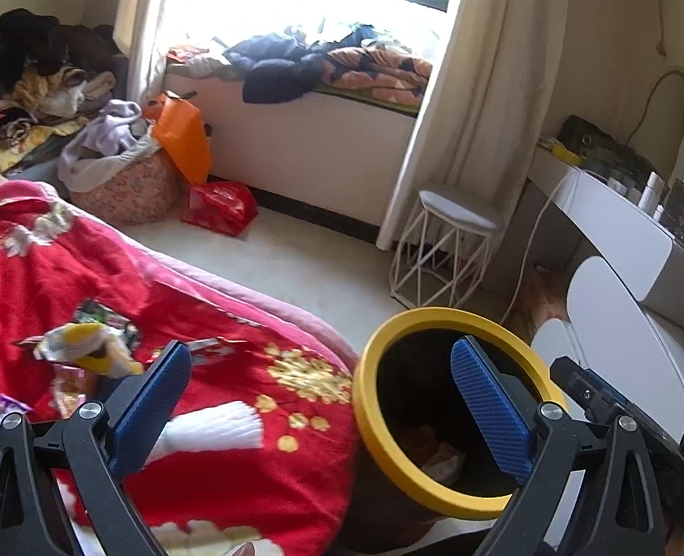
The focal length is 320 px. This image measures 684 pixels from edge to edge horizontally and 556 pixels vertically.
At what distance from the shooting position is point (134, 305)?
0.29 meters

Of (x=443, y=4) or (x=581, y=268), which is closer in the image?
(x=581, y=268)

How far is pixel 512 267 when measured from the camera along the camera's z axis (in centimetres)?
135.6

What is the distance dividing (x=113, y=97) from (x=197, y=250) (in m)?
1.05

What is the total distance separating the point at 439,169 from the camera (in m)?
1.20

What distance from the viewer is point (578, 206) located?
2.325 feet

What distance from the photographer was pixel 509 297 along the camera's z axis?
144.0 cm

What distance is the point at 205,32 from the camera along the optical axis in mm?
1488

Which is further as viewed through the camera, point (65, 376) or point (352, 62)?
point (352, 62)

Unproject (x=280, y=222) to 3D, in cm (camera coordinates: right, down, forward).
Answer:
(-30.0, -27.2, 154.7)

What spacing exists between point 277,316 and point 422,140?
3.064 ft

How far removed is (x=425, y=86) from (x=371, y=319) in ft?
3.18

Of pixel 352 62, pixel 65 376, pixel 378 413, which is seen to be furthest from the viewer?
pixel 352 62

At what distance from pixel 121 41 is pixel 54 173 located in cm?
81.1

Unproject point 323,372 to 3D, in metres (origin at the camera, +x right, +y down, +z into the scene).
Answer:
(-0.019, 0.097, 0.321)

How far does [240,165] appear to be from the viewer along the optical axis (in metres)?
1.52

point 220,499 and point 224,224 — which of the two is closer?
point 220,499

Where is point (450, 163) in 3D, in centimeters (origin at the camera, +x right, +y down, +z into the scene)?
(45.0, -46.1, 119.9)

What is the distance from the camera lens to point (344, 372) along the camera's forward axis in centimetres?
34.7

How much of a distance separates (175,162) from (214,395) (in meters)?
1.32

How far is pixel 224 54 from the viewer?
1314mm

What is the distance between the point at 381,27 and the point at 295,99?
0.57 metres

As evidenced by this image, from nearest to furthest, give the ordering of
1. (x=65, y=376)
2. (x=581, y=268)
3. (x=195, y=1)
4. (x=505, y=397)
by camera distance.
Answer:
(x=505, y=397), (x=65, y=376), (x=581, y=268), (x=195, y=1)
